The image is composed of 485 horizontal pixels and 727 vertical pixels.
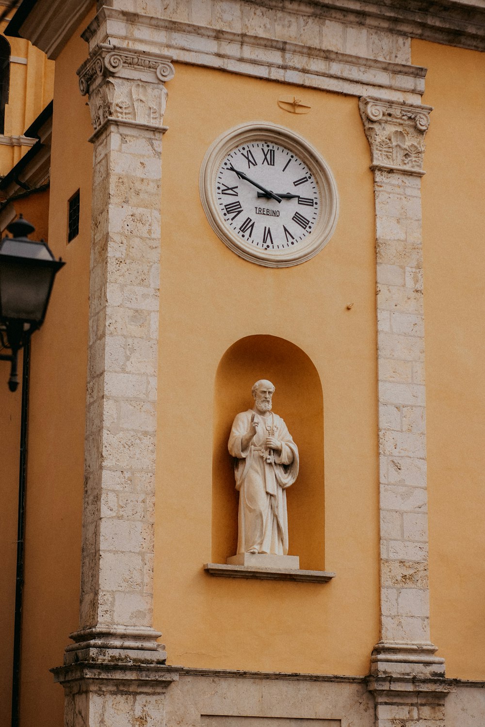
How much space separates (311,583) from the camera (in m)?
14.3

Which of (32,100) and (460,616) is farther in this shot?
(32,100)

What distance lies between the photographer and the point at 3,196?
68.2ft

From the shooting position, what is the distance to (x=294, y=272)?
15.2 metres

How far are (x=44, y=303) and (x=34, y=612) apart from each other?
7815 millimetres

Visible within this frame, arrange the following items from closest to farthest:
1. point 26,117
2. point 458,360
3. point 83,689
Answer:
point 83,689 < point 458,360 < point 26,117

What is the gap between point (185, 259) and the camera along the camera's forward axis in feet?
48.1

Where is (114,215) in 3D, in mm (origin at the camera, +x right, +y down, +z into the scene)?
(-1345, -1559, 14375)

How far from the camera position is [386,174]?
51.9 feet

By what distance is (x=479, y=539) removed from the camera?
1533 cm

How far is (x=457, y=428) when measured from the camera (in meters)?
15.5

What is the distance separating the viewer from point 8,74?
23.4 m

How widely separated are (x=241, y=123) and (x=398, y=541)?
4.93m

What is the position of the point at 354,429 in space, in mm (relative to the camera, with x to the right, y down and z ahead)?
(1232, 726, 14992)

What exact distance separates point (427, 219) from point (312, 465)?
3.30m

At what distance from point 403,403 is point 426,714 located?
3.38m

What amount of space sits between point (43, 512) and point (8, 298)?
7389mm

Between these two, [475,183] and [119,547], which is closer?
[119,547]

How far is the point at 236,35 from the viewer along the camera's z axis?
15.3m

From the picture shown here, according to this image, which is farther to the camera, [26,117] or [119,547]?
[26,117]

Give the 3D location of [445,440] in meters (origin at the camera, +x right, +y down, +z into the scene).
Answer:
(2.29, 0.87, 15.41)

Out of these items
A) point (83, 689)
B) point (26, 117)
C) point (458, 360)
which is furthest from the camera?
point (26, 117)

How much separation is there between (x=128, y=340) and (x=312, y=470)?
8.33 feet
